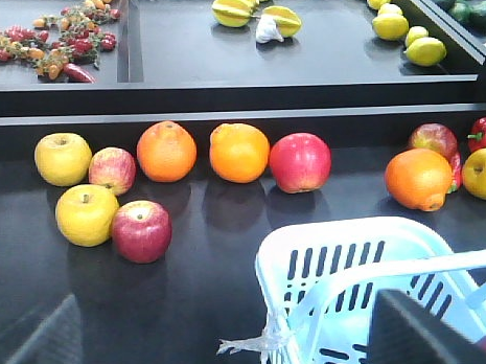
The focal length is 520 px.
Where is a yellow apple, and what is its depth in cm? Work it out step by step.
Position in the image: (64, 155)
Endpoints: (35, 159), (90, 159)
Apparent span = 90 - 35 = 55 px
Actual span: about 7.7 cm
Depth = focal length * actual span / apparent span = 520 * 7.7 / 55 = 72.8 cm
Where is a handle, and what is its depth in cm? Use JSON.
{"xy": [305, 318], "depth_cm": 41.6}
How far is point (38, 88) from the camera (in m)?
0.87
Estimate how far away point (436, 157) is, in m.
0.76
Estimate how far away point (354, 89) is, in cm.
95.4
